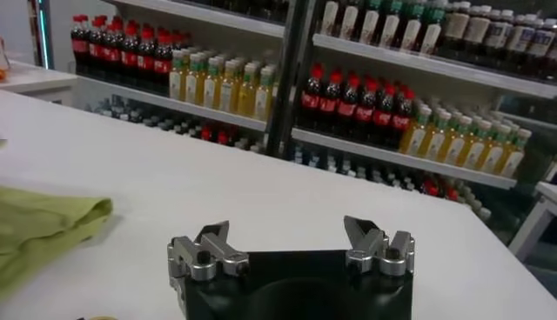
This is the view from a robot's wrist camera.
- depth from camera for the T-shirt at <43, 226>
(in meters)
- 0.335 meters
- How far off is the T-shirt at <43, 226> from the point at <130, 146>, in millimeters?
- 254 millimeters
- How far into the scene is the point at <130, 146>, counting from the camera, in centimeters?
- 56.5 centimeters
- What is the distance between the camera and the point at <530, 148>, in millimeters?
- 1058 millimeters
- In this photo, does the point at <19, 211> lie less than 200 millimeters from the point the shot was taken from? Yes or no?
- No
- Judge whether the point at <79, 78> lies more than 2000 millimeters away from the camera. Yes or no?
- No
